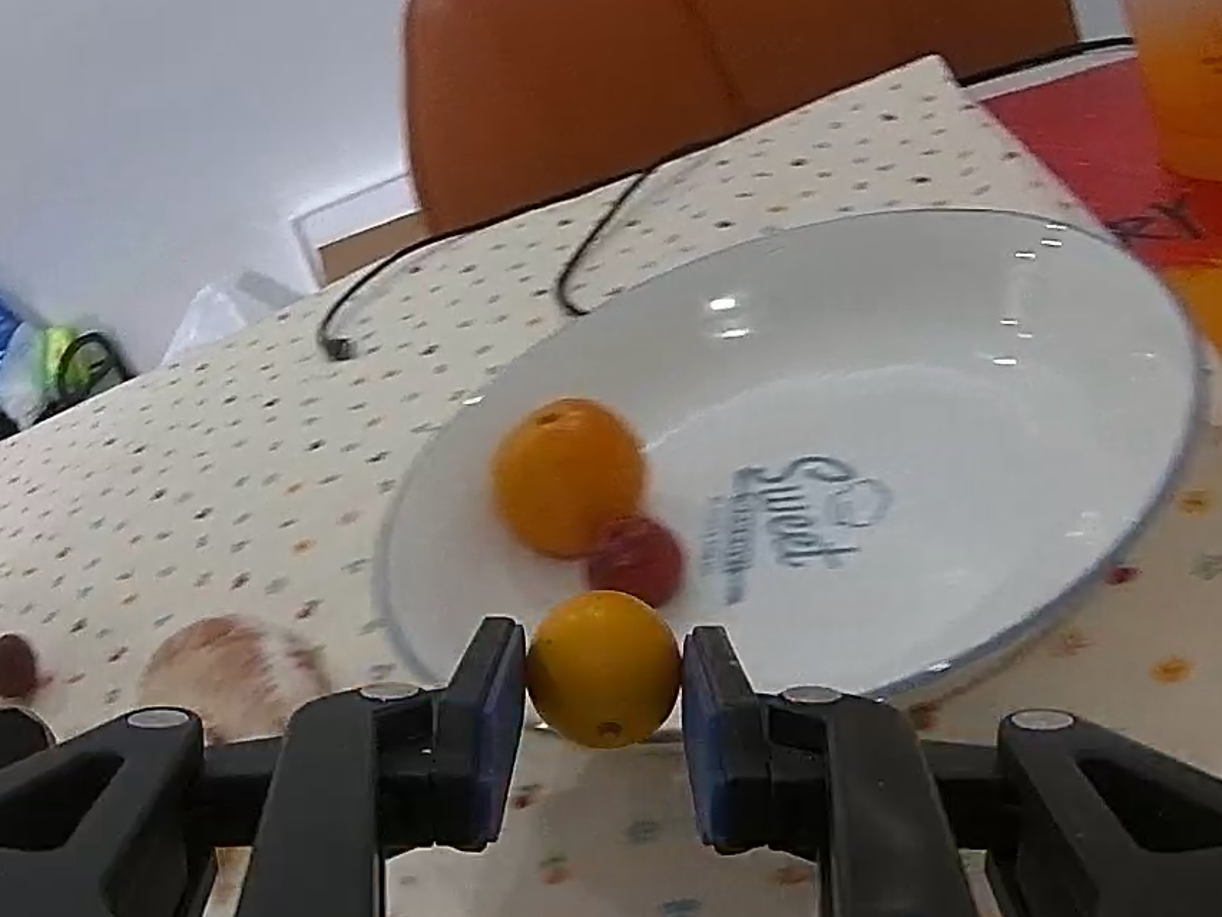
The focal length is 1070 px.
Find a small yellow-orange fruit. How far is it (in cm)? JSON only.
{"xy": [605, 666], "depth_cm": 13.2}
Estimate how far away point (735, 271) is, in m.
0.333
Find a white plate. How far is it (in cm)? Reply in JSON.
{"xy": [1007, 361], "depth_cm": 27.3}
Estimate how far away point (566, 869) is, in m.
0.202
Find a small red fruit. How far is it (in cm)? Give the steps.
Pixel: (635, 558)
Endpoints: (598, 546), (683, 572)
Size in the image = √((683 − 598)² + (572 − 546)²) = 89 px
True size ≈ 2.1 cm
Distance from the camera = focal length × true size ÷ size in the image = 1070 × 2.1 ÷ 89 = 25.2 cm
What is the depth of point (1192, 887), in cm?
5.8
